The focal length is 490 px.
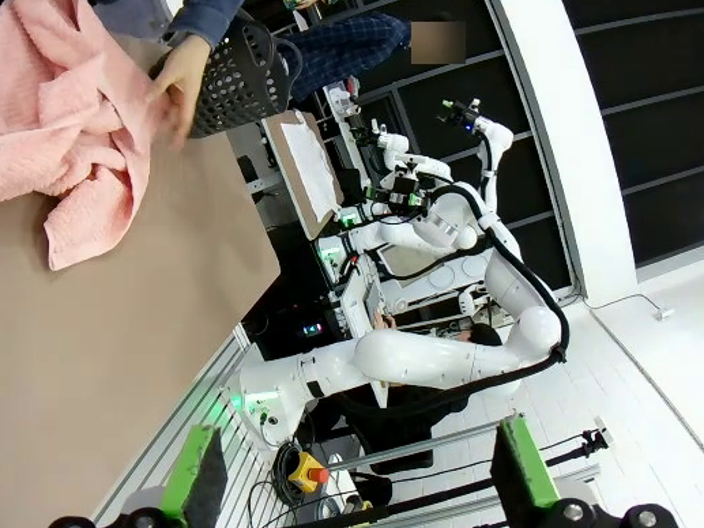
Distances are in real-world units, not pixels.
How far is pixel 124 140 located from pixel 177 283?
0.771 ft

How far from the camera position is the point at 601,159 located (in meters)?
4.17

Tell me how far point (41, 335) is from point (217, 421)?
578mm

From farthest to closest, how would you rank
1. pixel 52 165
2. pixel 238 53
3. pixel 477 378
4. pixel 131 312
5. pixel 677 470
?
1. pixel 677 470
2. pixel 477 378
3. pixel 238 53
4. pixel 131 312
5. pixel 52 165

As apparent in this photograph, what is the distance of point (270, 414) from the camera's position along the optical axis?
1.07 m

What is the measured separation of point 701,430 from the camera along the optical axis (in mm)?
2276

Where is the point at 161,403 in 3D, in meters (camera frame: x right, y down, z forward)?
(-0.249, 0.178, 0.593)

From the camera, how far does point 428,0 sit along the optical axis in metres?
4.20

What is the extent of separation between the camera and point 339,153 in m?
4.08

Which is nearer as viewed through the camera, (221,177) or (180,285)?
(180,285)

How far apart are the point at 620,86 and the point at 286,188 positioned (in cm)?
364.4

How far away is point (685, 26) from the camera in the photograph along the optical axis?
3659 millimetres

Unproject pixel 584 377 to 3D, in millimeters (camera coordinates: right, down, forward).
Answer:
(1798, 859, 3454)

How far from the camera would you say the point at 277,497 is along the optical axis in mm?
1071

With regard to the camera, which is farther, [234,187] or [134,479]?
[234,187]

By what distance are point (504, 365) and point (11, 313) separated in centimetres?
88.7

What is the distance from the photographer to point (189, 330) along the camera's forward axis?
724mm

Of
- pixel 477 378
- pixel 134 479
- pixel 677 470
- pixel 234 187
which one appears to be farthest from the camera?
pixel 677 470

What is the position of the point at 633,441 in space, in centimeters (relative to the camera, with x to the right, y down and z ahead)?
(172.6, 106.5, 254.2)

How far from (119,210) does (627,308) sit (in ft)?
14.86

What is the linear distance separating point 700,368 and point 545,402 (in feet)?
3.98

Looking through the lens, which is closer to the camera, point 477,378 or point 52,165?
point 52,165

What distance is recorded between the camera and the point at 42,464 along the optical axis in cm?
37.3
